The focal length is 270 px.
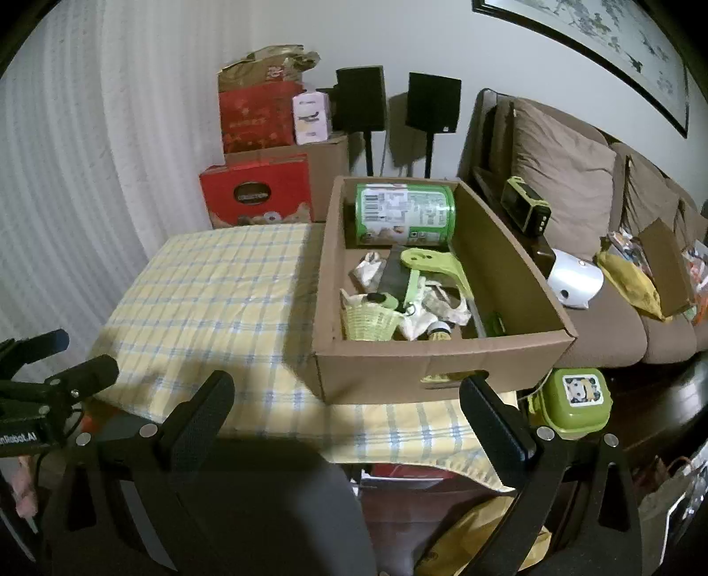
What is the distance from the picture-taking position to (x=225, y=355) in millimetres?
288

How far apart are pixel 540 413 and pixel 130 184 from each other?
3.572 feet

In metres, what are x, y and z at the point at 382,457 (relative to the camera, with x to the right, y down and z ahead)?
(0.031, 0.144, 0.208)

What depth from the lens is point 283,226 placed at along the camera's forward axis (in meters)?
0.50

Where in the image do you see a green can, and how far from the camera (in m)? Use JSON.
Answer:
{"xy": [404, 215], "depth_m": 0.366}

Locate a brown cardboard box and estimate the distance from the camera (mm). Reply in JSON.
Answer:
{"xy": [521, 275], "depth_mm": 262}

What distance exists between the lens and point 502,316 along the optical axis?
0.31 meters

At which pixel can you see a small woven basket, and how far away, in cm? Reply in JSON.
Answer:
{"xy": [369, 322], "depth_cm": 25.9}

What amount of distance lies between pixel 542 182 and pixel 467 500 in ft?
3.39

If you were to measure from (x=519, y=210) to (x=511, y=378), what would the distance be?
18.42 inches

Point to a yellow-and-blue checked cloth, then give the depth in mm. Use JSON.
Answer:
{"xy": [213, 287], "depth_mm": 377}

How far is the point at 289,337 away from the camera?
30.8 centimetres

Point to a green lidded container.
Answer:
(575, 400)

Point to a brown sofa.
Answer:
(571,186)

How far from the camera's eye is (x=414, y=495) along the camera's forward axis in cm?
62.8

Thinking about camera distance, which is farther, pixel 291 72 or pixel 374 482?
pixel 291 72

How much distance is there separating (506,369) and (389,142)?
107.5cm

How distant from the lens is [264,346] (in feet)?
0.98

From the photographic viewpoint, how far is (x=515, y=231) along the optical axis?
52.6 cm

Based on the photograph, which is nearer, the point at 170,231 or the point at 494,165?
the point at 170,231

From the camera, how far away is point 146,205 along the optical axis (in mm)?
434

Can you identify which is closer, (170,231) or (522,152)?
(170,231)

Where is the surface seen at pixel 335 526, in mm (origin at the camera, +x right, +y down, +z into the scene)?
(-9, 186, 159)
